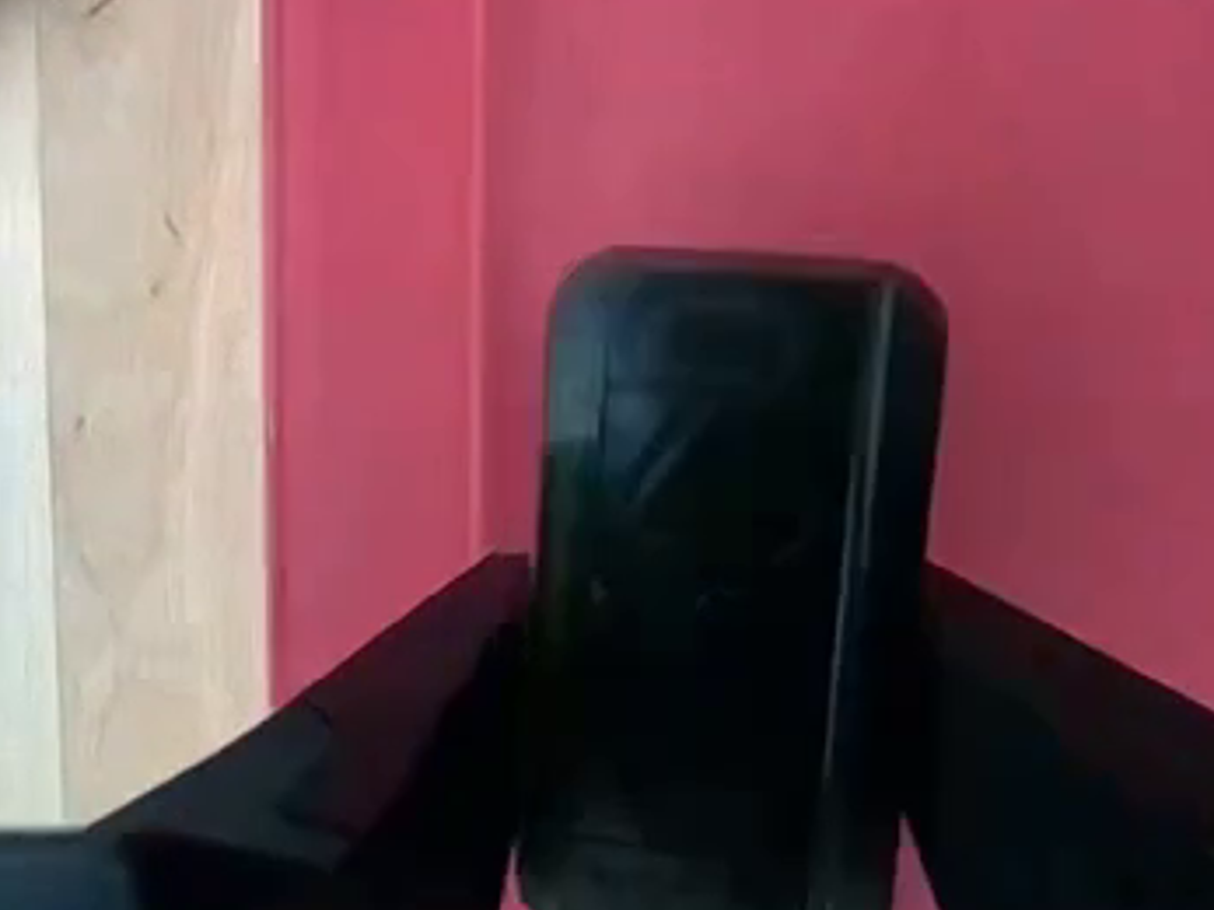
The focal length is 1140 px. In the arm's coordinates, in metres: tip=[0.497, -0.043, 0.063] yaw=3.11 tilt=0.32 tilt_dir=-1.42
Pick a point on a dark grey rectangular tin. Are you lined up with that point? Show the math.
Dark grey rectangular tin: at (729, 596)
Where the gripper would land: (697, 620)
Offset right in the picture ~ 0.002 m
Offset up in the picture ~ 0.006 m
Picture right, in the arm's axes = (cos(yaw), sin(yaw)) = (cos(3.11), sin(3.11)) = (-1.000, 0.032)
Picture up, in the arm's axes = (-sin(yaw), cos(yaw)) = (-0.032, -1.000)
Move = offset right * picture right + offset up * picture up = 0.002 * (-1.000, 0.032) + 0.006 * (-0.032, -1.000) = (-0.002, -0.006) m
Target = tip + move = (0.497, -0.043) + (-0.002, -0.006) = (0.495, -0.049) m
Distance to move = sqrt((-0.002)**2 + (-0.006)**2) = 0.006 m
Lined up (within 0.02 m)? 0.006 < 0.02, so yes
